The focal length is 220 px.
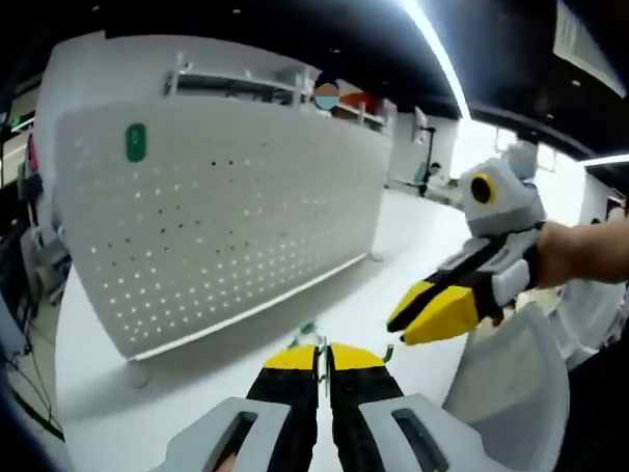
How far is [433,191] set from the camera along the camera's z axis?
3.077 metres

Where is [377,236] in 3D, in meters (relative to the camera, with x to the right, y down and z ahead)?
(0.250, -0.001, 0.858)

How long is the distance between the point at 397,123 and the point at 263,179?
18.494 feet

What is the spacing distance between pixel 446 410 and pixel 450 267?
0.884 ft

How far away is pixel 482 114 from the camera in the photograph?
3447 millimetres

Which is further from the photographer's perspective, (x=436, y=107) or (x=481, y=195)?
(x=436, y=107)

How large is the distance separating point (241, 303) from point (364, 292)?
28.7 cm

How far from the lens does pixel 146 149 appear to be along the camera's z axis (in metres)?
0.184

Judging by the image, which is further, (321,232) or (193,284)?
(321,232)

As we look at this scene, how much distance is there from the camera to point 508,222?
0.421 feet

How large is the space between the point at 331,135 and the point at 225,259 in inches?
11.65

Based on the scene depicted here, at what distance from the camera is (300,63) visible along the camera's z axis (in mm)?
2705

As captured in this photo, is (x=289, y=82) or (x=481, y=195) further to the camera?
(x=289, y=82)

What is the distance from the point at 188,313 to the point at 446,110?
20.147 ft

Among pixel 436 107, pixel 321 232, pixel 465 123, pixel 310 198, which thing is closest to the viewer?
pixel 310 198

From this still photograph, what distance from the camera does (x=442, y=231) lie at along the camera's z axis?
1016 millimetres

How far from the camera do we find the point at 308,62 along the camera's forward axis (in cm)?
270.7

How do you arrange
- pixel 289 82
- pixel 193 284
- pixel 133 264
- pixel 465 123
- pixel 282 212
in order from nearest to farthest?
pixel 133 264
pixel 193 284
pixel 282 212
pixel 289 82
pixel 465 123

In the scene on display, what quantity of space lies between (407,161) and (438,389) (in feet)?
17.499

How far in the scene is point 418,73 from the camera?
2.917m

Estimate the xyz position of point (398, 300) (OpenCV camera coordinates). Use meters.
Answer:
(0.199, 0.153, 0.485)

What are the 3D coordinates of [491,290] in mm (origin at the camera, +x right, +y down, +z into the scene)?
(108, 33, 100)

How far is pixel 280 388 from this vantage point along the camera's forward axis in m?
0.063
